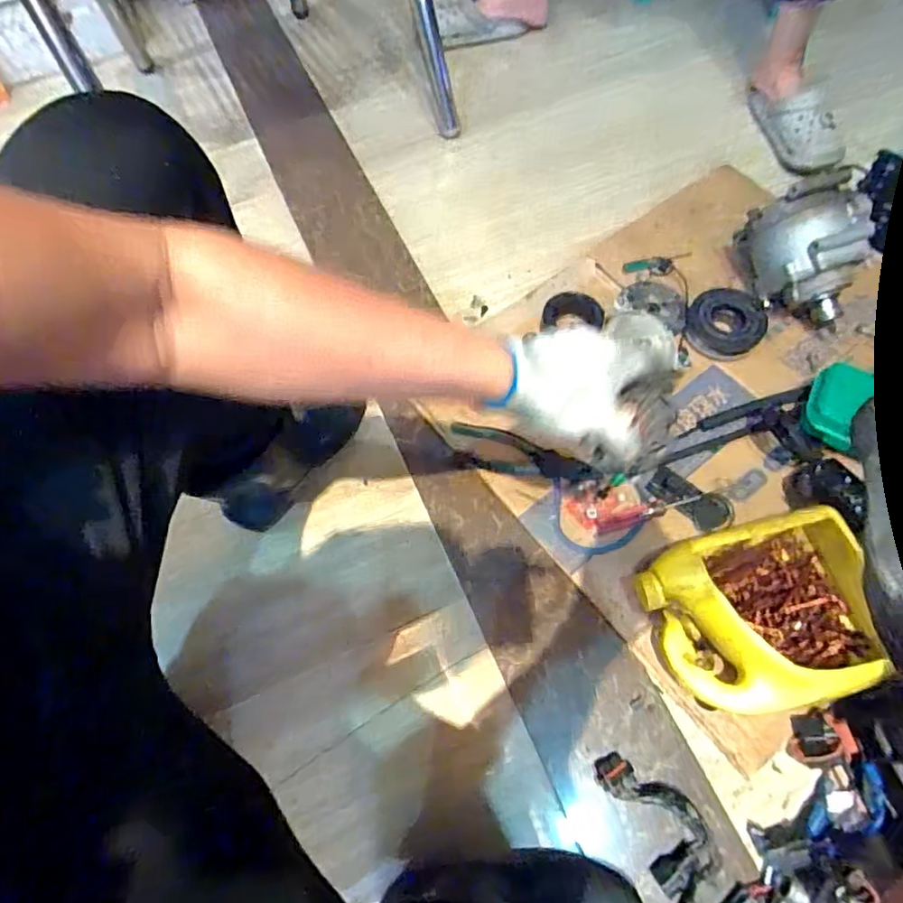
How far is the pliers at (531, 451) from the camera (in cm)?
75.2
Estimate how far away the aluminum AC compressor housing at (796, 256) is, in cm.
78.6
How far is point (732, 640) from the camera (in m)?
0.564
